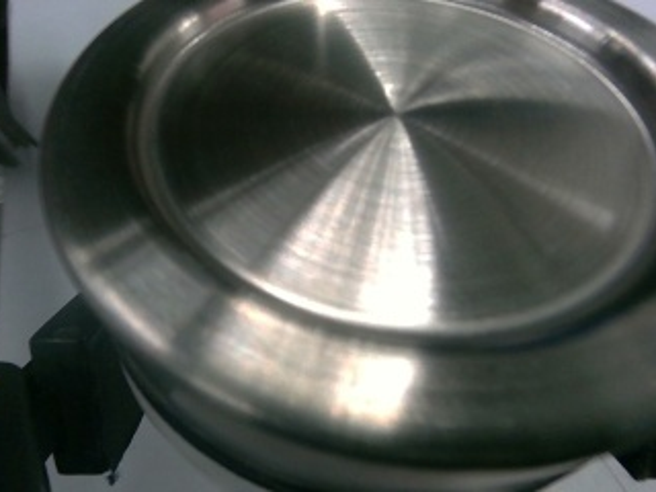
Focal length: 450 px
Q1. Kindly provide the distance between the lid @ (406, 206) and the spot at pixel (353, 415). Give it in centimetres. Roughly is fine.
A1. 3

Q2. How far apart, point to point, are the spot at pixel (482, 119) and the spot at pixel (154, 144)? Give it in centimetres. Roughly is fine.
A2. 5

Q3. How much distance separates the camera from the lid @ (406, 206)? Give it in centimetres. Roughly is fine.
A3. 6

